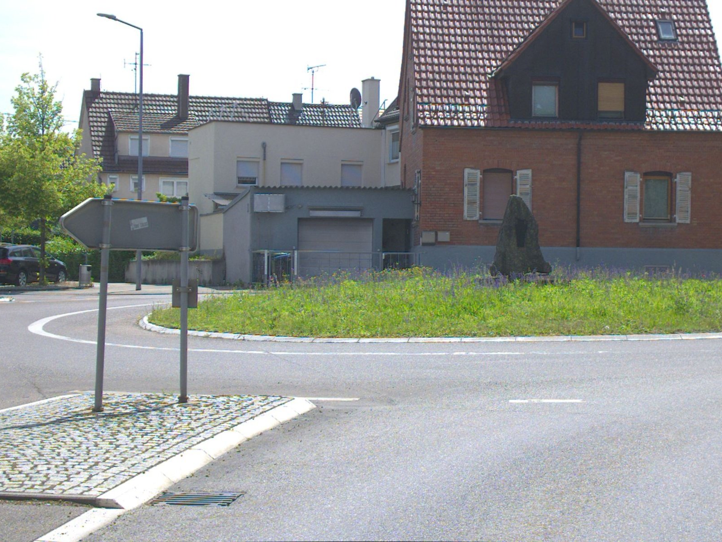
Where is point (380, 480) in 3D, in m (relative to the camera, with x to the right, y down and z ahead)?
(0.12, 1.29, 9.59)

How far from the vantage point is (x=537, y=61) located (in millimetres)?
45947

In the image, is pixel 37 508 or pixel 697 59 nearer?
pixel 37 508

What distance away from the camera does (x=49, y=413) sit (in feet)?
40.7

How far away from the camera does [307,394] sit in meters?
15.1

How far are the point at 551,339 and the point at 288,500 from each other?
13.2m

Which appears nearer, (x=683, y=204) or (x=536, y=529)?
(x=536, y=529)

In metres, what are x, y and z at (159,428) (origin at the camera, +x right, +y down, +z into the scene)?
(-1.49, 1.16, 11.45)

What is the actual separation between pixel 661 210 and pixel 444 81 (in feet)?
24.8

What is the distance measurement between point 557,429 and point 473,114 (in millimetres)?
34556

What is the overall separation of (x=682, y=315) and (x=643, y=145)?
23.2 m

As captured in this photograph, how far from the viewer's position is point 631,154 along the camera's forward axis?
46.0m

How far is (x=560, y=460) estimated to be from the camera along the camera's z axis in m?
10.4

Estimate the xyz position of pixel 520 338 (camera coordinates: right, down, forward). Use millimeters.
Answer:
(2257, 954, 21810)

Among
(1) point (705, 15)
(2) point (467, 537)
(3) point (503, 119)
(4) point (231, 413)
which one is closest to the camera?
(2) point (467, 537)

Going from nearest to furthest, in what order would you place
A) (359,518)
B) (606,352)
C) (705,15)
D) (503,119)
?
(359,518) → (606,352) → (503,119) → (705,15)

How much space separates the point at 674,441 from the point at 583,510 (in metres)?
2.97

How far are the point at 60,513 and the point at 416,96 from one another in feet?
147

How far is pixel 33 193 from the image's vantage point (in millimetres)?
51006

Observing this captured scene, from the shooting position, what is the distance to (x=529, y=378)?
656 inches

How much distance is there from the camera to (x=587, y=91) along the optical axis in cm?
4606

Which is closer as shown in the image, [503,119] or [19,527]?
[19,527]

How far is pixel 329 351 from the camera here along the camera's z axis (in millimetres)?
20652
